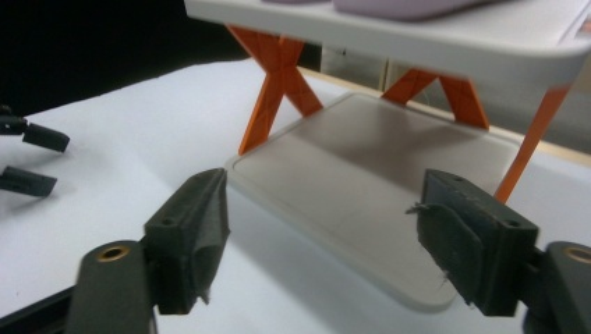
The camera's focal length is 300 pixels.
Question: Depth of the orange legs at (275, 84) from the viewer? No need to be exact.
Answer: 33 centimeters.

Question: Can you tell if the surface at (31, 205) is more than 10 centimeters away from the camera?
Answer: Yes.

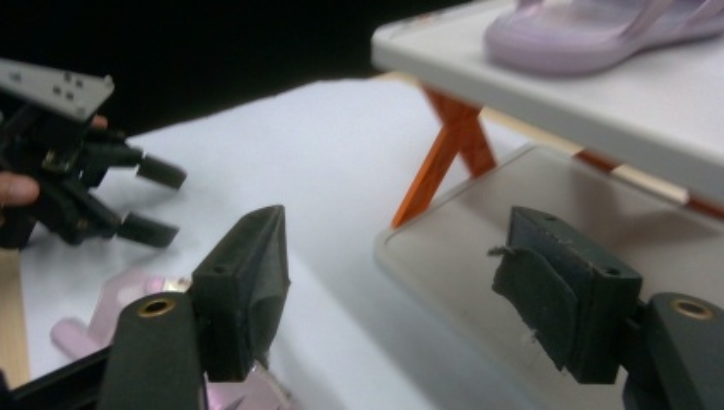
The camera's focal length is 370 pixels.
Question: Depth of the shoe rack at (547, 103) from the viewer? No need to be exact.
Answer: 14 centimeters.

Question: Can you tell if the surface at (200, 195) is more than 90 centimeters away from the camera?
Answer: No.

